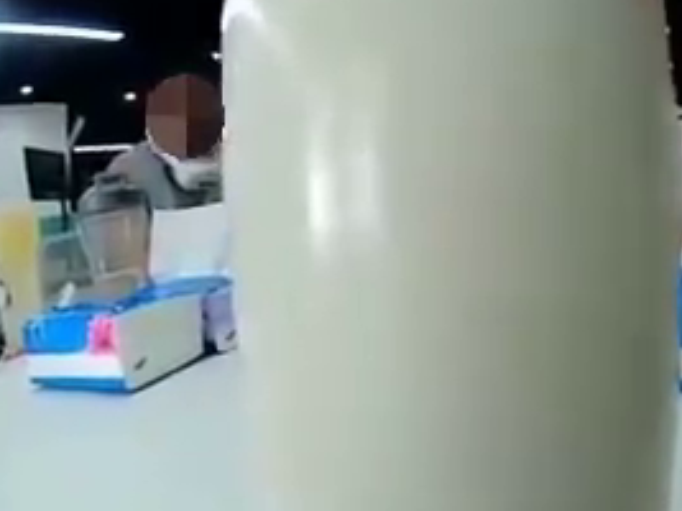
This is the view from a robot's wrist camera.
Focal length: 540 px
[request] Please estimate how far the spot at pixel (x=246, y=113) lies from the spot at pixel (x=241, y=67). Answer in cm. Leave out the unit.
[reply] 0.7
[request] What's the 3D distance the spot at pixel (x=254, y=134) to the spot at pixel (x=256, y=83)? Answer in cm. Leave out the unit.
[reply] 0.7
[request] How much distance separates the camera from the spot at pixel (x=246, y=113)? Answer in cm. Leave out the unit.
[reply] 7.1
